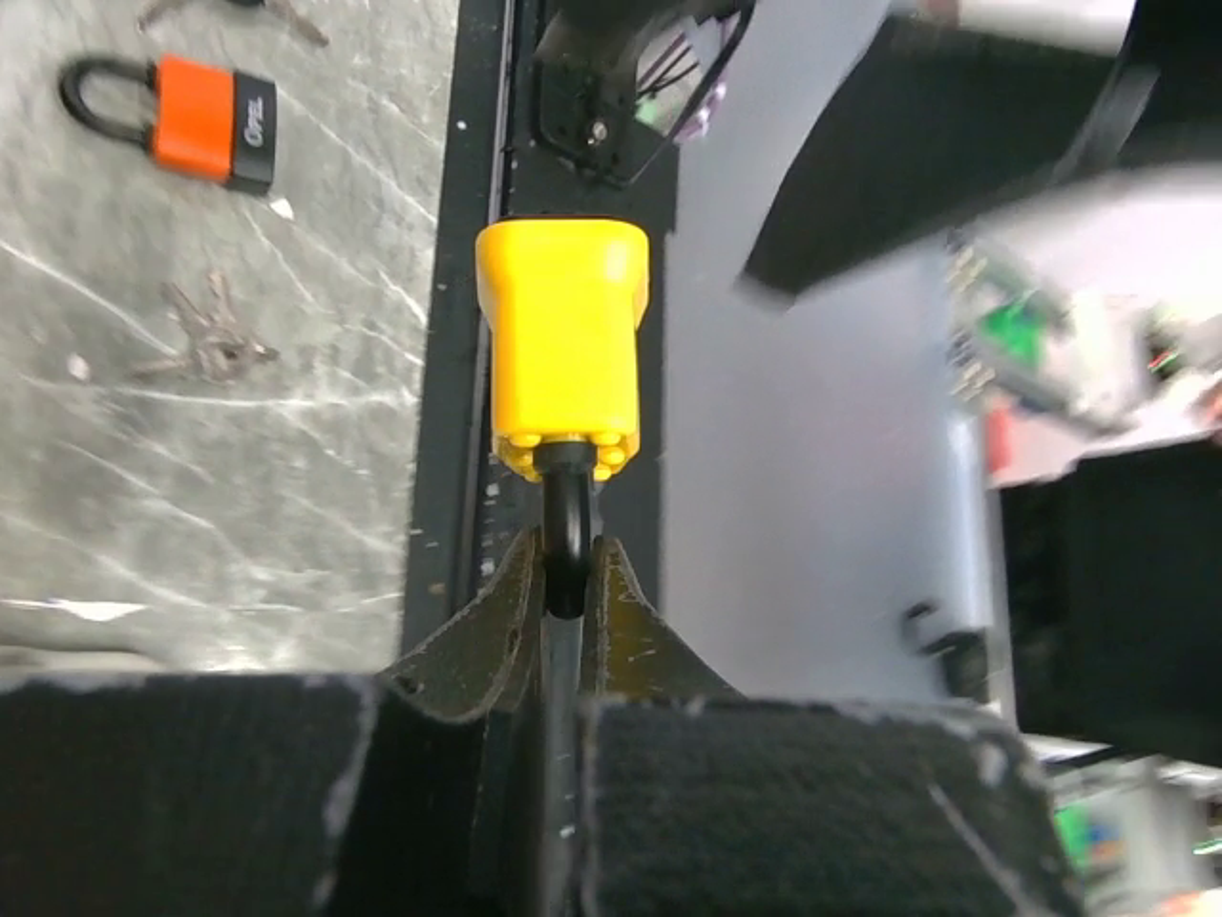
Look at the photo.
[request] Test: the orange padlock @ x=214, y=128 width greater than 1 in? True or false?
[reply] true
